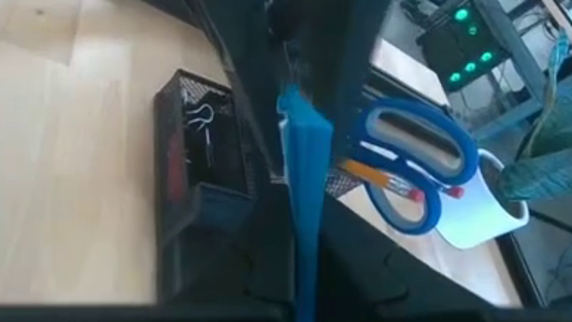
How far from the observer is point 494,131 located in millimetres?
3462

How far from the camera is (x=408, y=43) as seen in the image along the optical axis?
3.471m

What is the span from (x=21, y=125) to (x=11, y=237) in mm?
71

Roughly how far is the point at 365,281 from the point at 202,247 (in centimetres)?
25.4

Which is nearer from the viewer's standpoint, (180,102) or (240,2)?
(240,2)

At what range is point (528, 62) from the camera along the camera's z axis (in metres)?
3.312

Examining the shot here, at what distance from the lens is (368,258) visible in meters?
0.073

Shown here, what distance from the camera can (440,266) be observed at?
528 millimetres

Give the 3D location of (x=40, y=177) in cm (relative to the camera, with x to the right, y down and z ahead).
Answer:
(-14.2, 1.0, 26.5)

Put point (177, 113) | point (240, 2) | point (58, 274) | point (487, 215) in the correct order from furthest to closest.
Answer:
point (487, 215), point (177, 113), point (58, 274), point (240, 2)

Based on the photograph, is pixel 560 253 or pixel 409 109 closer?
pixel 409 109

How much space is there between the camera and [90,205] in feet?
0.916

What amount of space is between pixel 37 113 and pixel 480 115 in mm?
3637

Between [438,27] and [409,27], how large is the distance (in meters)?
0.221

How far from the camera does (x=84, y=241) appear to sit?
0.873 feet

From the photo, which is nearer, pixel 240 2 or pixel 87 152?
pixel 240 2

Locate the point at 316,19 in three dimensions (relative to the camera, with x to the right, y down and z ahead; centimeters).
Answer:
(0.9, -4.2, 14.1)

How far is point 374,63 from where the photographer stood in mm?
639

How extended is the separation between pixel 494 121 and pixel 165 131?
11.604ft

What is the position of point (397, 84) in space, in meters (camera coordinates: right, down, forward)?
(0.149, -0.104, 0.655)

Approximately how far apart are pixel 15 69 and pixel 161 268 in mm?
156

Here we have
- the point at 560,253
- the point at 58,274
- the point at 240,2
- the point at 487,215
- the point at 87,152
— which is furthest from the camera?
the point at 560,253

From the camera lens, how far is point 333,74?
137 mm
